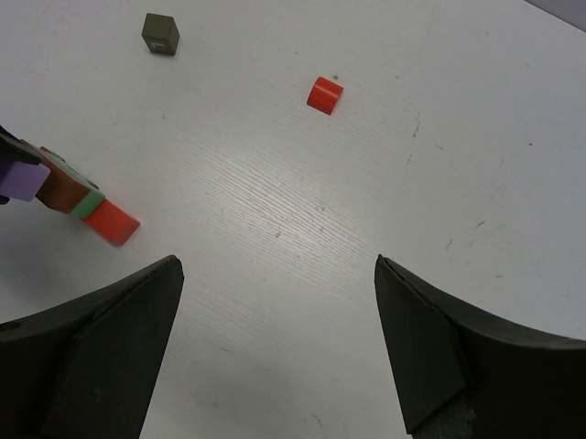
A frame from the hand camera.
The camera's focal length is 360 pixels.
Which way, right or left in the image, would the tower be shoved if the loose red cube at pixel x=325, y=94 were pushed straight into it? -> Left.
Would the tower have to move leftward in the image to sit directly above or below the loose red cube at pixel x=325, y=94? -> No.
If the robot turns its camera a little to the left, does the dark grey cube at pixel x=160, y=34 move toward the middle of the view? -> Yes.
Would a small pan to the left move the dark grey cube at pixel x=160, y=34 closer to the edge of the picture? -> No.
